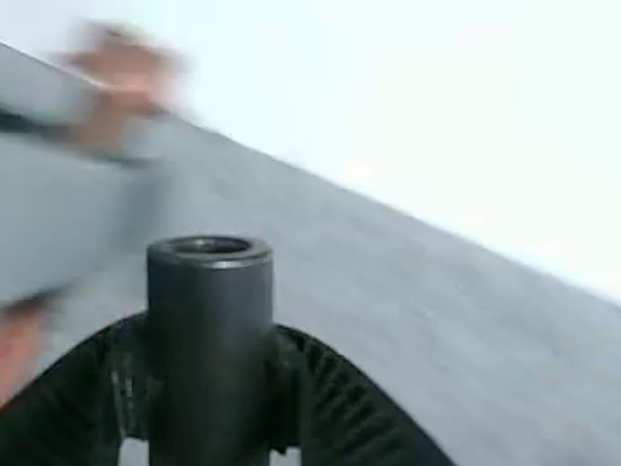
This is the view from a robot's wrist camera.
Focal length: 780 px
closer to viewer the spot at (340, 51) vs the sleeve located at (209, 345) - the sleeve located at (209, 345)
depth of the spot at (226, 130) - 51.3 centimeters
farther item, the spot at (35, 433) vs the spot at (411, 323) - the spot at (411, 323)
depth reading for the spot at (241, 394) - 11.4 centimeters
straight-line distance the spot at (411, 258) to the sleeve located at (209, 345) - 32.9 centimeters
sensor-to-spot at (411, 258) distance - 43.3 centimeters
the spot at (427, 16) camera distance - 44.2 centimeters
